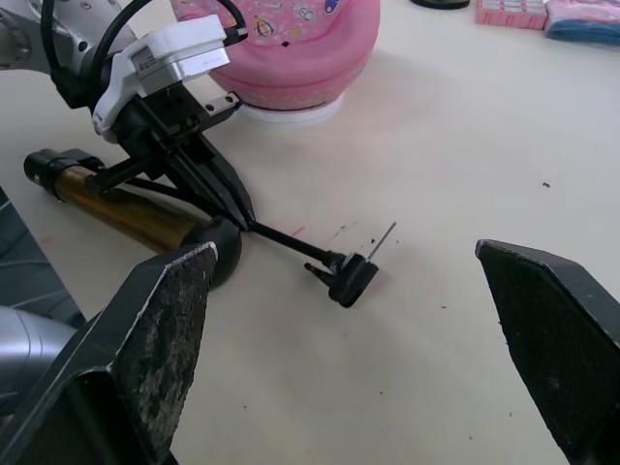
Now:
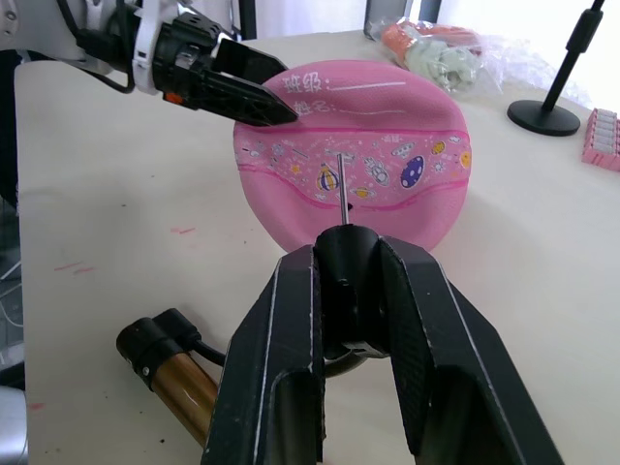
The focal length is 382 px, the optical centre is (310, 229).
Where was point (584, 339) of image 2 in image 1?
[494, 128]
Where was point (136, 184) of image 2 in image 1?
hidden
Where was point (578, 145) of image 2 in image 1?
[472, 13]
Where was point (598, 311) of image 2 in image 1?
[502, 111]
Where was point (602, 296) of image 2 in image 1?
[503, 102]
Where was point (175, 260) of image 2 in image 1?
hidden
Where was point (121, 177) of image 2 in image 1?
hidden
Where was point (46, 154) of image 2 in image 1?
out of view
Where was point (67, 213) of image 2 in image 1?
[15, 125]
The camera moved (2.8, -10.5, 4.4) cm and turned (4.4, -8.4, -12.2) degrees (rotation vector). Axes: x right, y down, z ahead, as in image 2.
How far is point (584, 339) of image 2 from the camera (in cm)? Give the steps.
In image 1: (494, 128)
Lens distortion: small
Without the rotation = (494, 128) rotated by (-4.4, 8.4, 12.2) degrees = (581, 201)
Disparity in y = 201 - 339 = -138 px
Pixels from centre = 201 - 229 = -28 px
Depth = (focal length * move down - pixels from centre * move ahead) / disparity = (382 * (-10.5) - (-28) * 4.4) / (-138) = (-4011 - (-123.2)) / (-138) = -3887.8 / (-138) = 28.2 cm
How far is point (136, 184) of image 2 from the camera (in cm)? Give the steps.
In image 1: hidden, so can't triangulate
Estimated depth ≈ 38.7 cm
